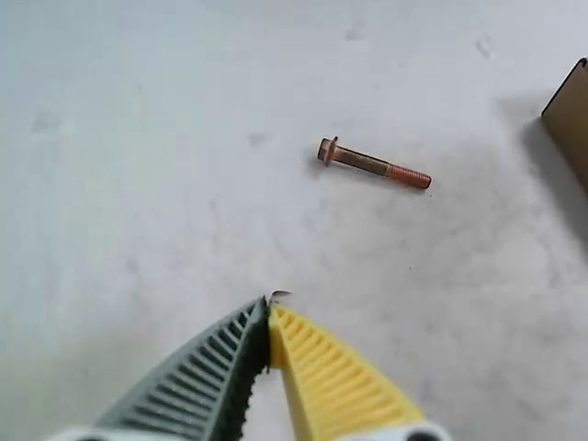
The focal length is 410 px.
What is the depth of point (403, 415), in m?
0.082
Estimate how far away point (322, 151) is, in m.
0.252
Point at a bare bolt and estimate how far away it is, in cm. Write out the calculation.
Position in the image: (372, 165)
Opposite edges: (319, 147), (431, 177)
Span in the image = sqrt((431 - 319)^2 + (177 - 147)^2) = 116 px
True span ≈ 7.1 cm
Depth = focal length * true span / span in the image = 410 * 7.1 / 116 = 25.1 cm
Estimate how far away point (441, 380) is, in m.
0.196
